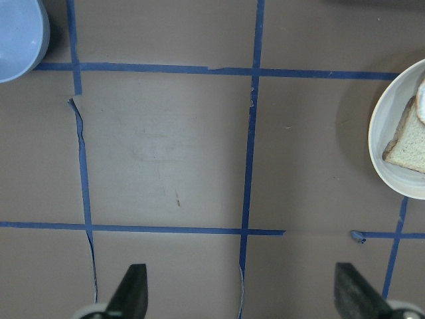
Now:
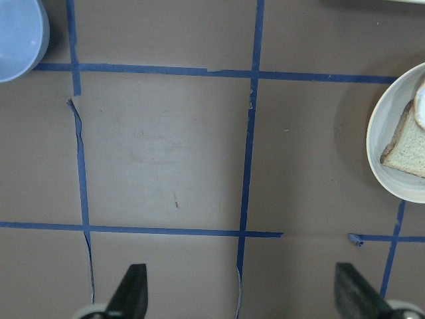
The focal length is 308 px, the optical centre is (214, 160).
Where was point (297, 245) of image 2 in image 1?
[299, 243]
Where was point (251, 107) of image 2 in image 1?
[252, 104]
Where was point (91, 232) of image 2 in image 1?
[93, 232]
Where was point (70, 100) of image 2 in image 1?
[71, 99]
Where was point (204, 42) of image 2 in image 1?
[204, 40]
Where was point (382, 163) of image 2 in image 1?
[384, 160]
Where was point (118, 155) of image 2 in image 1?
[120, 154]
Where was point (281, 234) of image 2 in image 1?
[283, 232]
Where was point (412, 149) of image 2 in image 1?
[414, 145]
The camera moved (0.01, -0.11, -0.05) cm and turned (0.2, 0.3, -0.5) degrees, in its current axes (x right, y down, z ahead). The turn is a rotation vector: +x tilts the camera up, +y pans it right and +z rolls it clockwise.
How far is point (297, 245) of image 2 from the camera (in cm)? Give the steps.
Match in image 1: (299, 243)
Lens distortion: small
With the camera's turn undone = (299, 243) rotated by (-0.2, -0.3, 0.5) degrees = (297, 245)
Disparity in x = 297 − 297 = 0 px, too small to triangulate
Depth by eye ≈ 48.5 cm
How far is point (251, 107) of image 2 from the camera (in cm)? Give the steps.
Match in image 1: (252, 104)
Lens distortion: small
With the camera's turn undone = (252, 104) rotated by (-0.2, -0.3, 0.5) degrees = (251, 105)
Disparity in y = 105 − 107 = -2 px, too small to triangulate
Depth by eye ≈ 42.7 cm
